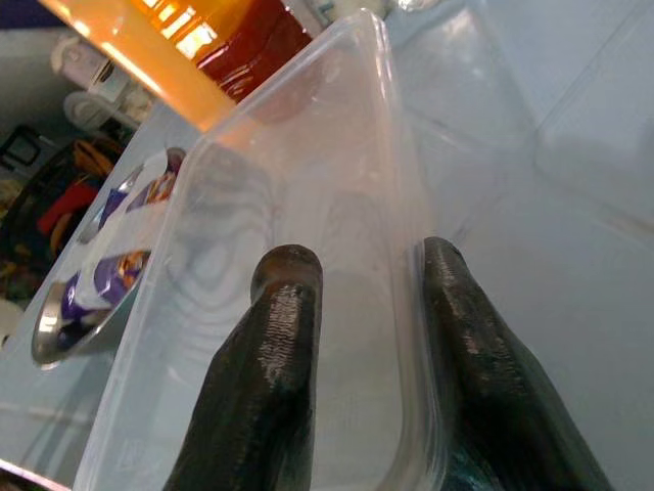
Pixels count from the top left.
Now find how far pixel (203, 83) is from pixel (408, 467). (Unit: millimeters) approx. 229 mm
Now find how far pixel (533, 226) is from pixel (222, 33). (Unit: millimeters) approx. 182 mm
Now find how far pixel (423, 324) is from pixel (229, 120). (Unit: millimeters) approx. 200 mm
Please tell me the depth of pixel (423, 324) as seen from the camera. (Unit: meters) approx. 0.083 m
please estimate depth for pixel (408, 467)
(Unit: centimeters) approx. 7.2 cm
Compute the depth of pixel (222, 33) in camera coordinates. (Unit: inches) approx. 8.5 in
